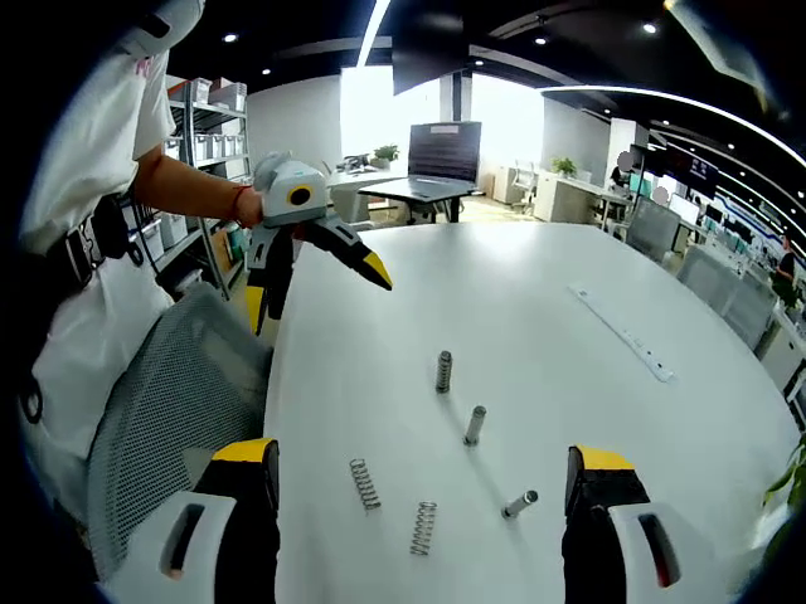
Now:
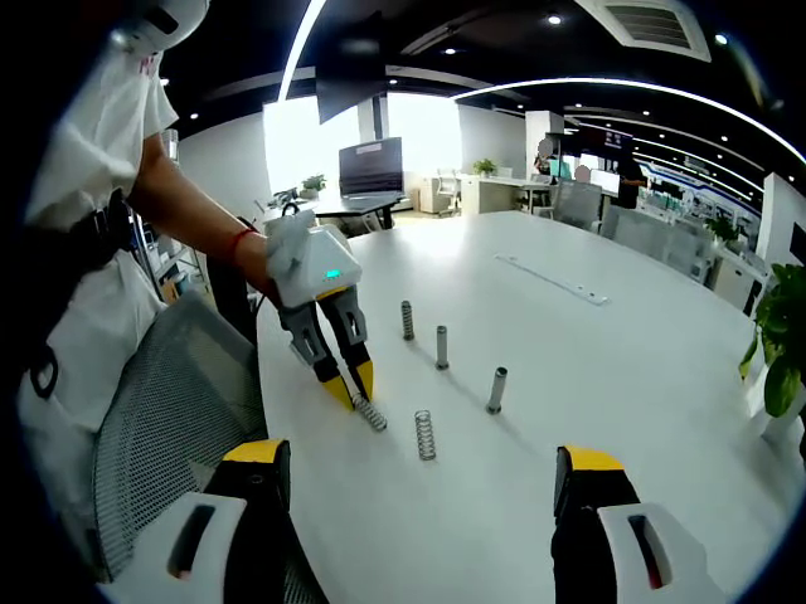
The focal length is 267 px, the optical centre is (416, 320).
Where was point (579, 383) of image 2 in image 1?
hidden
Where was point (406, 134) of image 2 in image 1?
[486, 119]
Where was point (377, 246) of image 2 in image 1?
[438, 242]
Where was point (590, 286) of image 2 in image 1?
[659, 353]
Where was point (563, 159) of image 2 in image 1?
[644, 175]
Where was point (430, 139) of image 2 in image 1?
[511, 127]
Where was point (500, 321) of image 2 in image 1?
[554, 387]
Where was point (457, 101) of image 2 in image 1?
[543, 93]
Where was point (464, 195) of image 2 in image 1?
[539, 191]
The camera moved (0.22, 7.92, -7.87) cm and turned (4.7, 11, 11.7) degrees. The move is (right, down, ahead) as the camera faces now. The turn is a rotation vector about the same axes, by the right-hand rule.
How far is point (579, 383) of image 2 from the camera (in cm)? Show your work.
In image 1: hidden, so can't triangulate
Depth by eye ≈ 28.5 cm
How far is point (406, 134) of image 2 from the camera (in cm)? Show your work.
In image 1: (486, 119)
Lens distortion: too large to triangulate
Depth by eye ≈ 389.6 cm
